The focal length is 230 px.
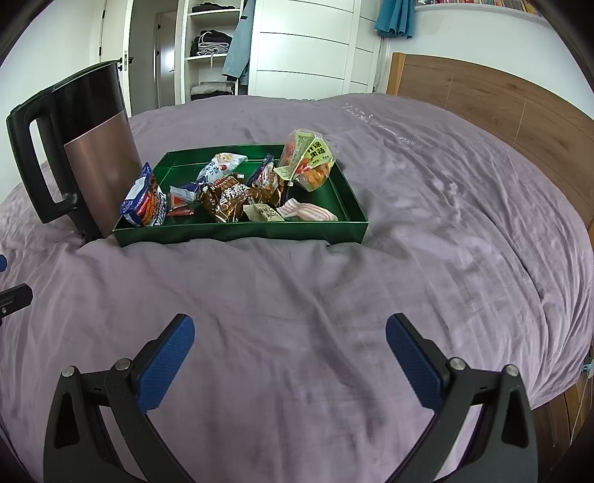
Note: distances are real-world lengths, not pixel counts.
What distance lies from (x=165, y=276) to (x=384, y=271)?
0.207 meters

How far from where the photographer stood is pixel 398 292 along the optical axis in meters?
0.190

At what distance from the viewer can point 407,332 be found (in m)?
0.083

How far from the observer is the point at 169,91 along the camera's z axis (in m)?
2.478

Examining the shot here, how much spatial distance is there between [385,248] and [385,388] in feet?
0.471

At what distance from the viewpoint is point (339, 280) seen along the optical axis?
0.206 m

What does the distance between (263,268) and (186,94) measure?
1.619 metres

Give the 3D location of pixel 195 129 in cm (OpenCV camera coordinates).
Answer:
(-24.8, -31.7, 50.7)

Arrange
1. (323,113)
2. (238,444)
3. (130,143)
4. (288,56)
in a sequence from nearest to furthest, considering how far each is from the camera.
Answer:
1. (238,444)
2. (130,143)
3. (323,113)
4. (288,56)

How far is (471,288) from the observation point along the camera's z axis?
0.643ft

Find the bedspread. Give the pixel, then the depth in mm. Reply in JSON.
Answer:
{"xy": [408, 223], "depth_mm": 258}

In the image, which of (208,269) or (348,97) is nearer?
(208,269)

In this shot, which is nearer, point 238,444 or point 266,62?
point 238,444

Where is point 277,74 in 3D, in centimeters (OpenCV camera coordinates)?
(-8.7, -117.1, 121.0)

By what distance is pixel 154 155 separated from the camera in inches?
15.57

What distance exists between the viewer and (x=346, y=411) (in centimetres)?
12.8

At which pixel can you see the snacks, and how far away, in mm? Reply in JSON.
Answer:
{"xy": [227, 197], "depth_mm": 246}

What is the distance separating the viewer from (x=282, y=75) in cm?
121.8

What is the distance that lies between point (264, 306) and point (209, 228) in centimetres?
10.3
